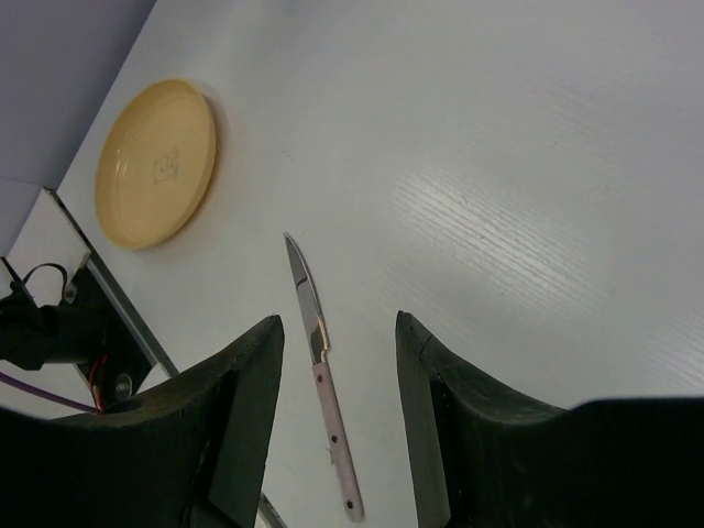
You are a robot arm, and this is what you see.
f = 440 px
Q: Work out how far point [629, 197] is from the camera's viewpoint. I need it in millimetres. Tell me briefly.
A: The camera is 254 millimeters from point [629, 197].
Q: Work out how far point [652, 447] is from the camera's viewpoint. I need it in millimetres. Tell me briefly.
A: The camera is 32 millimeters from point [652, 447].
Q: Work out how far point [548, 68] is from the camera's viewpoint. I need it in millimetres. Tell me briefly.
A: The camera is 292 millimeters from point [548, 68].
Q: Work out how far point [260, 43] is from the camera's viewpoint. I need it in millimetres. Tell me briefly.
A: The camera is 452 millimeters from point [260, 43].
